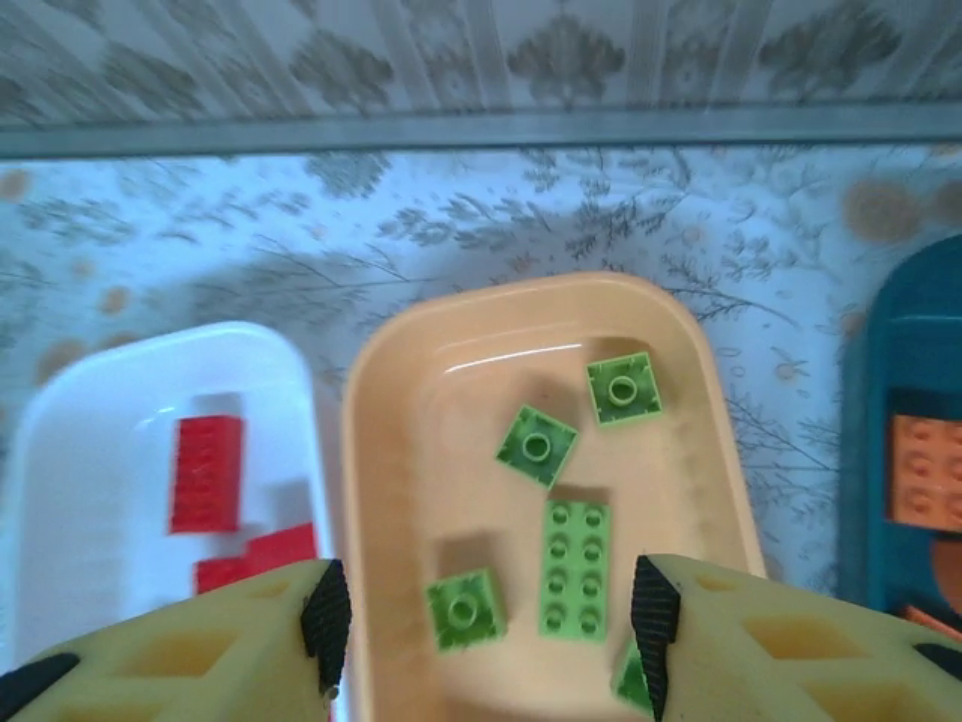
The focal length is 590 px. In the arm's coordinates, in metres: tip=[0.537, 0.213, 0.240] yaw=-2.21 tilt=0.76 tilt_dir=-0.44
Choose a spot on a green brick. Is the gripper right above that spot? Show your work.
Green brick: at (573, 608)
Going straight down, the gripper lands at: (565, 559)
Gap right in the image ≈ 0.003 m
Gap up in the image ≈ -0.023 m
Image right, in the arm's axes = (cos(yaw), sin(yaw)) = (cos(-2.21), sin(-2.21)) = (-0.597, -0.803)
Image up, in the arm's axes = (-sin(yaw), cos(yaw)) = (0.803, -0.597)
Move = gap right × image right + gap up × image up = 0.003 × (-0.597, -0.803) + (-0.023) × (0.803, -0.597) = (-0.020, 0.011) m
New position = tip + move = (0.537, 0.213) + (-0.020, 0.011) = (0.517, 0.224) m
Length of the move = √((-0.020)² + 0.011²) = 0.023 m
Lined up (within 0.02 m)? 0.023 ≥ 0.02, so no
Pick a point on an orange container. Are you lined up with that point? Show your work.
Orange container: at (442, 379)
Going straight down, the gripper lands at: (565, 559)
Gap right in the image ≈ -0.061 m
Gap up in the image ≈ 0.094 m
Image right, in the arm's axes = (cos(yaw), sin(yaw)) = (cos(-2.21), sin(-2.21)) = (-0.597, -0.803)
Image up, in the arm's axes = (-sin(yaw), cos(yaw)) = (0.803, -0.597)
Move = gap right × image right + gap up × image up = -0.061 × (-0.597, -0.803) + 0.094 × (0.803, -0.597) = (0.112, -0.007) m
New position = tip + move = (0.537, 0.213) + (0.112, -0.007) = (0.649, 0.206) m
Length of the move = √(0.112² + (-0.007)²) = 0.112 m
Lined up (within 0.02 m)? 0.112 ≥ 0.02, so no
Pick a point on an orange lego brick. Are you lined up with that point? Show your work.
Orange lego brick: at (926, 444)
Going straight down, the gripper lands at: (565, 559)
Gap right in the image ≈ 0.164 m
Gap up in the image ≈ 0.046 m
Image right, in the arm's axes = (cos(yaw), sin(yaw)) = (cos(-2.21), sin(-2.21)) = (-0.597, -0.803)
Image up, in the arm's axes = (-sin(yaw), cos(yaw)) = (0.803, -0.597)
Move = gap right × image right + gap up × image up = 0.164 × (-0.597, -0.803) + 0.046 × (0.803, -0.597) = (-0.061, -0.159) m
New position = tip + move = (0.537, 0.213) + (-0.061, -0.159) = (0.476, 0.054) m
Length of the move = √((-0.061)² + (-0.159)²) = 0.170 m
Lined up (within 0.02 m)? 0.170 ≥ 0.02, so no
